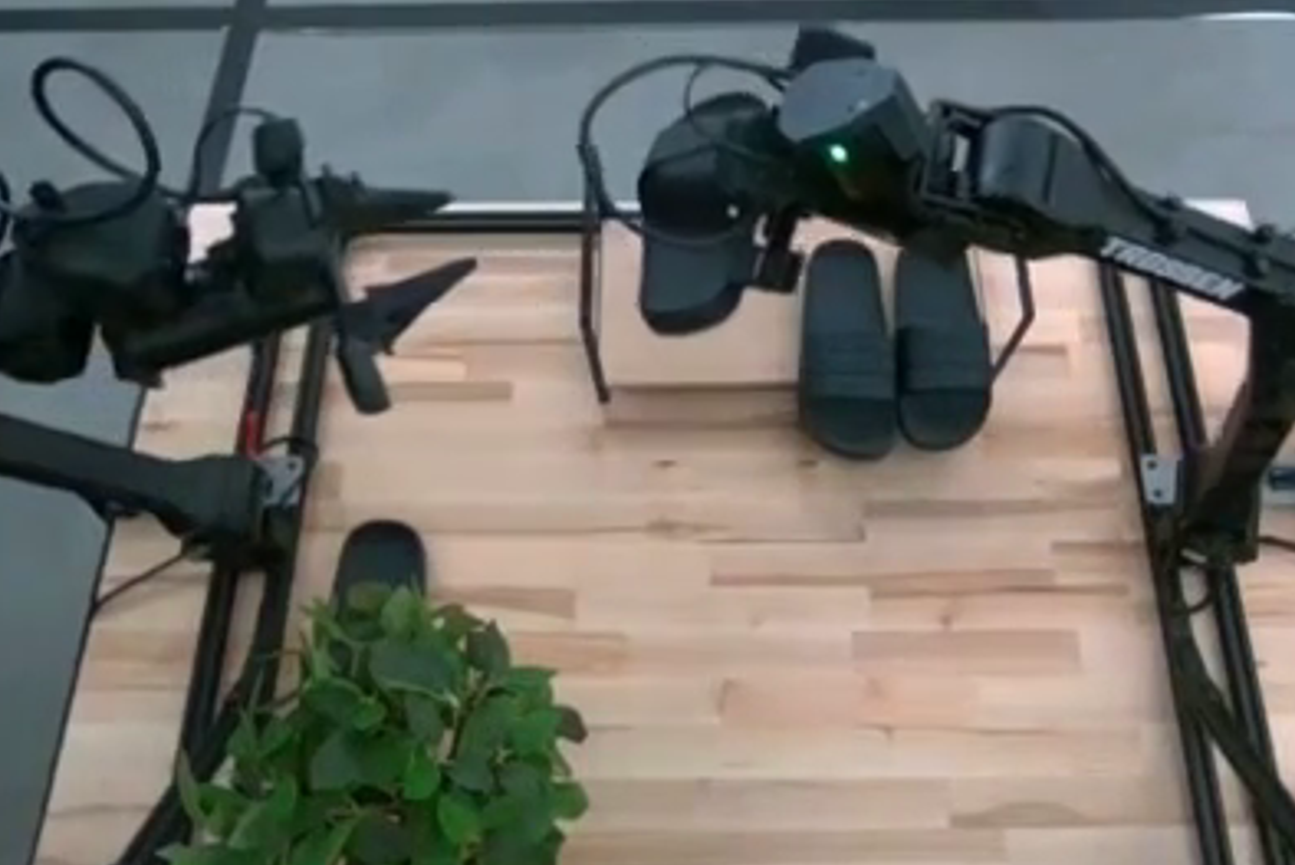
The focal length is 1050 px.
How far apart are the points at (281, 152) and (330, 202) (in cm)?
4.0
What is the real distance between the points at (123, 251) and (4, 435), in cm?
37.7
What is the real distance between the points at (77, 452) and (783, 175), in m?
0.602
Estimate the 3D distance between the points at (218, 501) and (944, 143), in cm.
67.2
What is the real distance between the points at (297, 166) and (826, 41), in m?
0.345
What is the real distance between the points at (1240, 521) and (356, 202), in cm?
75.0
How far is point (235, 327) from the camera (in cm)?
60.9
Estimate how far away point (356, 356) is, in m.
0.599
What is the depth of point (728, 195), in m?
0.669
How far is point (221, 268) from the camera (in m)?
0.605
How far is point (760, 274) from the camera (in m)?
0.730
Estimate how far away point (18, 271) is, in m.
0.594
